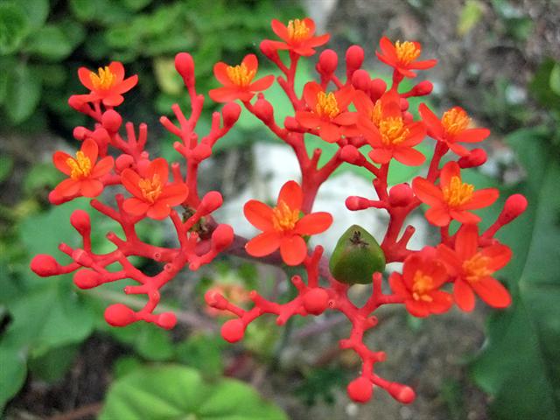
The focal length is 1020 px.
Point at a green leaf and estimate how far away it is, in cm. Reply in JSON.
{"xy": [22, 94], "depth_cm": 29.5}
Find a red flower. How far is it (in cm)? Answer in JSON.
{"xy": [283, 226], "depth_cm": 16.6}
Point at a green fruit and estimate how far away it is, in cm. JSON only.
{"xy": [356, 257], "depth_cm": 16.5}
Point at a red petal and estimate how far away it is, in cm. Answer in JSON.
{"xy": [313, 223], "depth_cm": 16.7}
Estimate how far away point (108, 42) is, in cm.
30.9
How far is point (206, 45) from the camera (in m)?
0.311
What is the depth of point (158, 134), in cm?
34.3
